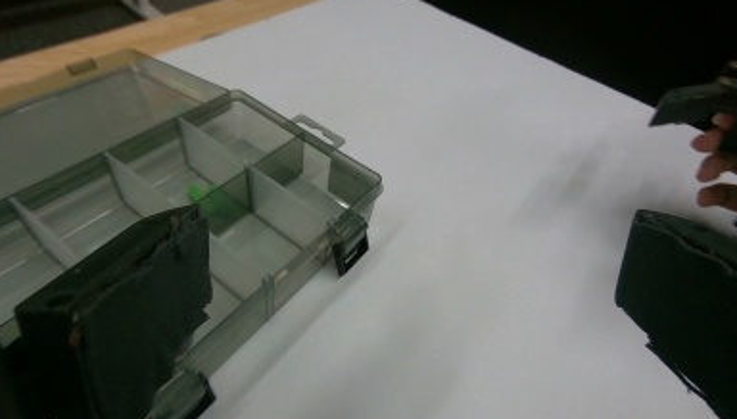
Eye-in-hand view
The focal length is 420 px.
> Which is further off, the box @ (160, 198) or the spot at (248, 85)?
spot at (248, 85)
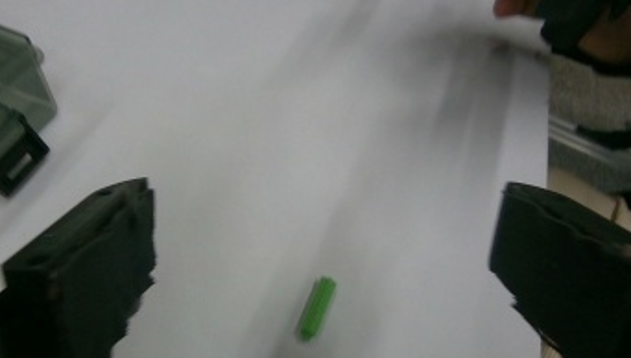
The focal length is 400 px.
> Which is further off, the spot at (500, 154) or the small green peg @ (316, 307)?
spot at (500, 154)
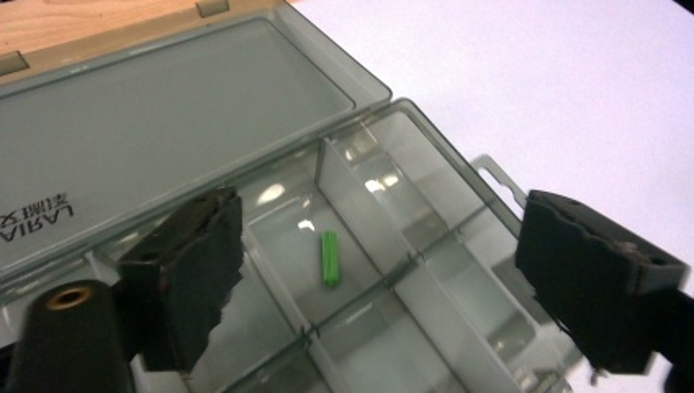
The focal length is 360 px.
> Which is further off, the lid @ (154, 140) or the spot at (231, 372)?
lid @ (154, 140)
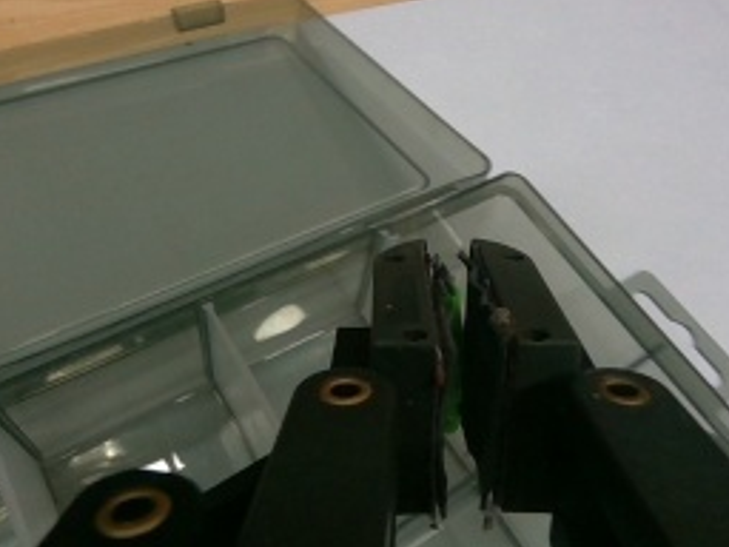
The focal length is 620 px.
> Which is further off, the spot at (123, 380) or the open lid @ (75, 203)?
open lid @ (75, 203)
